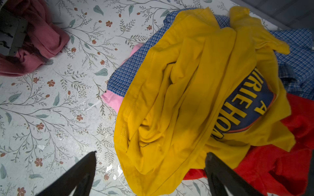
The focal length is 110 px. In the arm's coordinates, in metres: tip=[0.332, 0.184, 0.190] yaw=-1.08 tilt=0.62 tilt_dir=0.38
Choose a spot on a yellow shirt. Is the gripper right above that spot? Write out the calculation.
Yellow shirt: at (178, 101)
Going straight down, the gripper lands at: (146, 134)
Offset right in the picture ≈ 0.052 m
Offset up in the picture ≈ 0.053 m
Picture right, in the arm's axes = (cos(yaw), sin(yaw)) = (cos(-1.08), sin(-1.08)) = (0.471, -0.882)
Picture up, in the arm's axes = (-sin(yaw), cos(yaw)) = (0.882, 0.471)
Move = offset right × picture right + offset up × picture up = 0.052 × (0.471, -0.882) + 0.053 × (0.882, 0.471) = (0.071, -0.021) m
Target = tip + move = (0.332, 0.184) + (0.071, -0.021) = (0.403, 0.163) m
Distance to move = √(0.071² + (-0.021)²) = 0.074 m
Lined up (within 0.02 m)? 0.074 ≥ 0.02, so no
